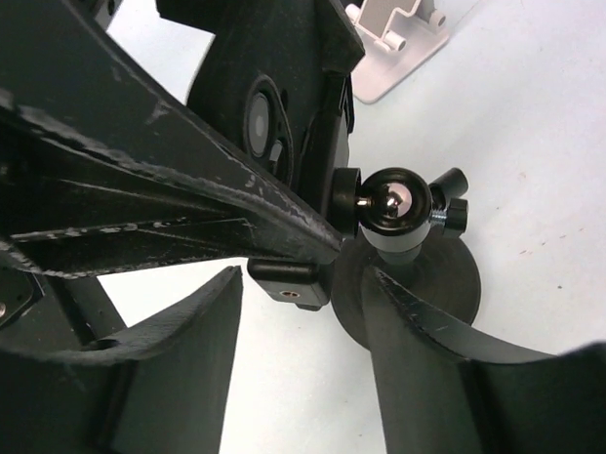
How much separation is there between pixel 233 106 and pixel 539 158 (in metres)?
0.308

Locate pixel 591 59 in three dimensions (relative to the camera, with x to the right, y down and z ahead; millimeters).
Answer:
(253, -147, 332)

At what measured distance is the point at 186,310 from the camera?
0.324 ft

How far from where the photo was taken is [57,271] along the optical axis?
9.6cm

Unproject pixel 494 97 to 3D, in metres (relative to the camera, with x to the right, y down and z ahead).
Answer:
(0.171, -0.116, 0.339)

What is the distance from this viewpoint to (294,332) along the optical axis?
303 mm

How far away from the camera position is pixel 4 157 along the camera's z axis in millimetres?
72

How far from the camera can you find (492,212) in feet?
0.995

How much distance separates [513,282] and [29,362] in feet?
1.005

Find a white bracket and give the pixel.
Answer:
(402, 34)

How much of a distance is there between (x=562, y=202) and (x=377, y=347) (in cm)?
25.8

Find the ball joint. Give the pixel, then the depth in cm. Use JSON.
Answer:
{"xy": [394, 202], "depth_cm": 13.6}

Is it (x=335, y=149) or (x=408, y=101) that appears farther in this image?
(x=408, y=101)

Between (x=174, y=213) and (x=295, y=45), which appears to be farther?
(x=295, y=45)

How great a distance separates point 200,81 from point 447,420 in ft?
0.274

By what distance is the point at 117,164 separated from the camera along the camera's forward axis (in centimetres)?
6.1

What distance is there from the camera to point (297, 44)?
0.390 feet

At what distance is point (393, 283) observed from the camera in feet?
0.395

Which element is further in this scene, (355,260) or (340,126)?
(355,260)
